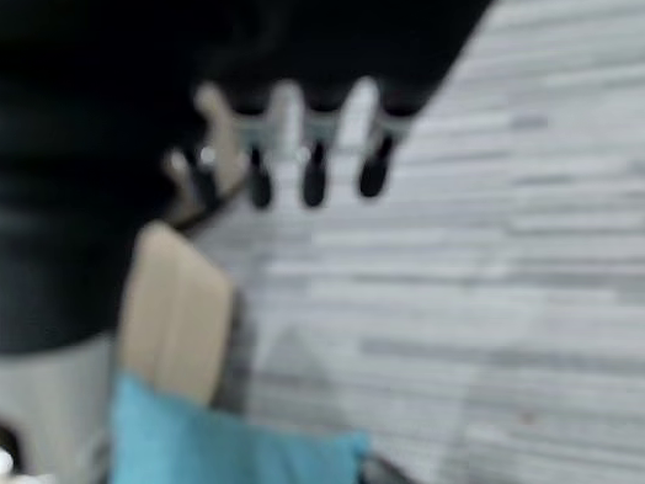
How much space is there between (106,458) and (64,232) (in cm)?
8.8

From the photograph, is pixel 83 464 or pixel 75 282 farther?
pixel 83 464

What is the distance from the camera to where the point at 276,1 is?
0.204 feet

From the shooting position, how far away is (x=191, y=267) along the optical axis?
19.81 inches

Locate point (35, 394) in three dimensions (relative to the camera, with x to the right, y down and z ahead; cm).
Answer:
(-5.6, 3.0, 7.1)

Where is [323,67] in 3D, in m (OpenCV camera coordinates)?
(0.000, -0.035, 0.080)

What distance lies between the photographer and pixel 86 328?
7.1 cm

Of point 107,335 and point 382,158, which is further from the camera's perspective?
point 382,158

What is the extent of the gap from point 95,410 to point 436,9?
0.361ft

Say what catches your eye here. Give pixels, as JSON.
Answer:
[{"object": "blue cushion", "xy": [227, 482]}]

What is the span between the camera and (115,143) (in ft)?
0.20

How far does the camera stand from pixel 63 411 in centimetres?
7.6

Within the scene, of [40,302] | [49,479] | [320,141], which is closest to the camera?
[40,302]

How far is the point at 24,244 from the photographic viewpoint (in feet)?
0.19

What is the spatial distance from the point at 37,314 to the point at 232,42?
57 millimetres

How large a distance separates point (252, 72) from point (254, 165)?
2.67 inches

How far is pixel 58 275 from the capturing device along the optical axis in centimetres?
6.3

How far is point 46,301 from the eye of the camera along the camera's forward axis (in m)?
0.06
